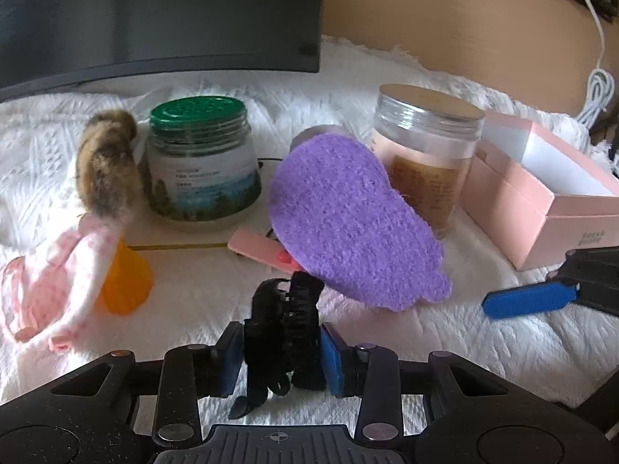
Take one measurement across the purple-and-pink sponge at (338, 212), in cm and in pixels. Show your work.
Actual size ≈ 10.3 cm
Endpoints: (292, 151), (409, 306)
Size in pixels = √((409 - 292)² + (306 - 151)²) = 194 px
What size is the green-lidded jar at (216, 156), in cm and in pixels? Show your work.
Actual size ≈ 7.2 cm
Endpoints: (148, 166), (254, 151)
Size in pixels = √((254 - 148)² + (166 - 151)²) = 107 px
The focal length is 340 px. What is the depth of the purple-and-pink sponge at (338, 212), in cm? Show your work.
Depth = focal length · actual size / size in pixels = 340 · 10.3 / 194 = 18.1 cm
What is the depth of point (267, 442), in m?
0.06
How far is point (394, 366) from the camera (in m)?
0.09
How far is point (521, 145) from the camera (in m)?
0.38
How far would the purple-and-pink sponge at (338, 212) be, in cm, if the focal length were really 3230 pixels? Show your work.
Depth = focal length · actual size / size in pixels = 3230 · 10.3 / 194 = 171.5 cm
